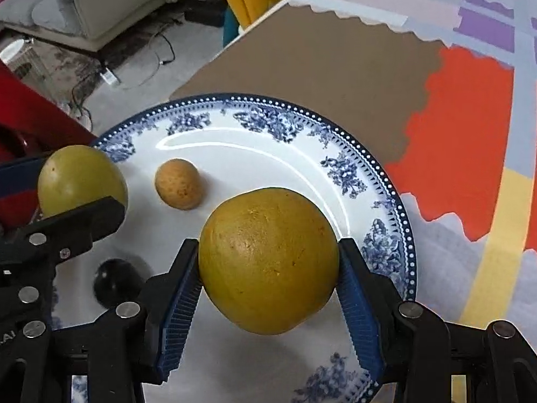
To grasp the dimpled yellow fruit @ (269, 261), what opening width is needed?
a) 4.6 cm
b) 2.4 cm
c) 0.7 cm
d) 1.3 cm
a)
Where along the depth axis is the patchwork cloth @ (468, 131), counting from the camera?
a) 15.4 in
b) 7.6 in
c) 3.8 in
b)
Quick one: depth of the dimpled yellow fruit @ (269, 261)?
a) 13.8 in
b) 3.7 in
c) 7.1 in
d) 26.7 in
b)
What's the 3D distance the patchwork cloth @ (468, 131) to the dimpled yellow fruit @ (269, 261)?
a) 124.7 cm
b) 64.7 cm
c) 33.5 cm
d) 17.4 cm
d)
